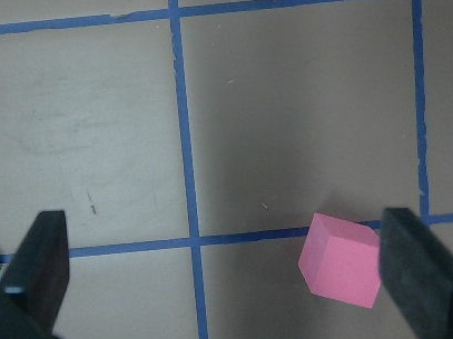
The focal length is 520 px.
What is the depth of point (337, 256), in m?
0.469
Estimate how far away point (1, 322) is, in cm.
9.3
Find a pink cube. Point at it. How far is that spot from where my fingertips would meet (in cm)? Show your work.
Where the fingertips would meet: pixel (223, 218), depth ≈ 15.9 cm
Pink cube: pixel (341, 249), depth ≈ 46.8 cm
Ahead = object depth - fingertip depth = 46.8 - 15.9 = 30.9 cm
Right of the fingertips ≈ 12.8 cm
Down from the fingertips ≈ 10.3 cm
Total distance = √(ahead² + right² + down²) = √(30.9² + 12.8² + 10.3²) = 35.0 cm
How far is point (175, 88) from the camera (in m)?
0.518
